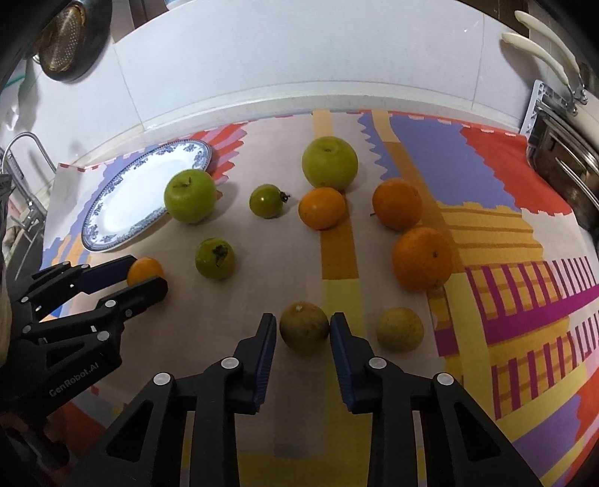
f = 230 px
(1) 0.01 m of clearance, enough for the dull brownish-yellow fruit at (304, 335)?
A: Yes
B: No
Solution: B
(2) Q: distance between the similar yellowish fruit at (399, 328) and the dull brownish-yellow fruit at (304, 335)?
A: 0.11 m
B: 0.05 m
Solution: B
